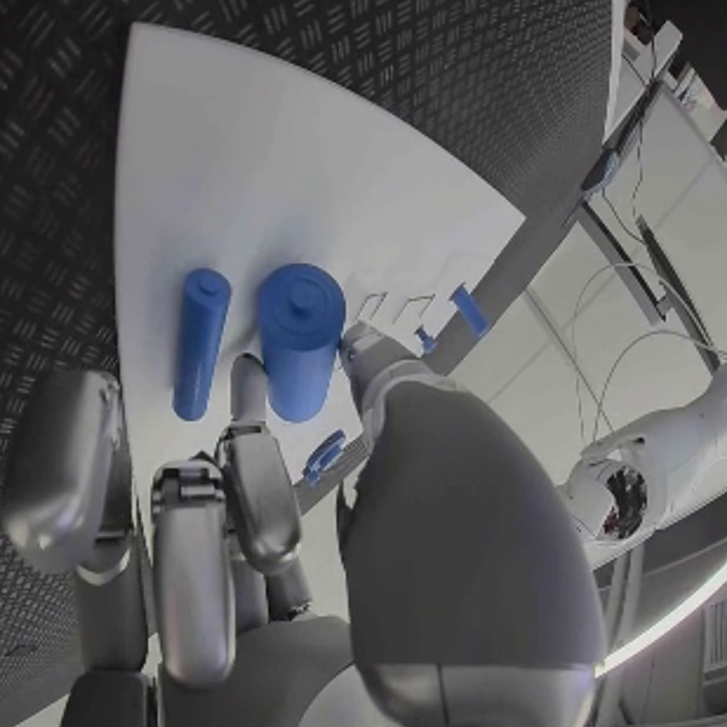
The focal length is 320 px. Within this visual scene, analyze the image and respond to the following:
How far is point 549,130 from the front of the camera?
0.728ft

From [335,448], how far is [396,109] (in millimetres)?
339

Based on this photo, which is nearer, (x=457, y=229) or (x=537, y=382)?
(x=457, y=229)

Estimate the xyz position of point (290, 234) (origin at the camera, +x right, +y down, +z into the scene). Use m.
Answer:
(-0.025, -0.038, 0.111)

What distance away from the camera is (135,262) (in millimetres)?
70

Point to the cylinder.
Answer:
(302,335)

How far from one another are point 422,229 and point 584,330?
166.3cm

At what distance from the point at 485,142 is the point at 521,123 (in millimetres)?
41

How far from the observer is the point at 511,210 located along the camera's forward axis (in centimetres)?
29.6

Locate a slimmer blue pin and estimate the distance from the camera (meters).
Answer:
[201, 339], 0.086 meters

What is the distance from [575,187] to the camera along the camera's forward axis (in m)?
0.510

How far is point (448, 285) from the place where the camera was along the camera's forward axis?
293mm

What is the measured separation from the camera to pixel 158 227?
0.230 feet

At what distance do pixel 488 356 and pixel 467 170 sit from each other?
176.3 cm

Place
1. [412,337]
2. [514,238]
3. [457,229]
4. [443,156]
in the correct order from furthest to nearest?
1. [514,238]
2. [412,337]
3. [457,229]
4. [443,156]

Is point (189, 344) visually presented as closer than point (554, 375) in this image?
Yes

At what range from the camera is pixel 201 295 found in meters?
0.080

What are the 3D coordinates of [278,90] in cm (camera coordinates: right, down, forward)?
(-2.0, -6.0, 7.3)

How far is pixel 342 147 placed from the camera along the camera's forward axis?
10.2cm
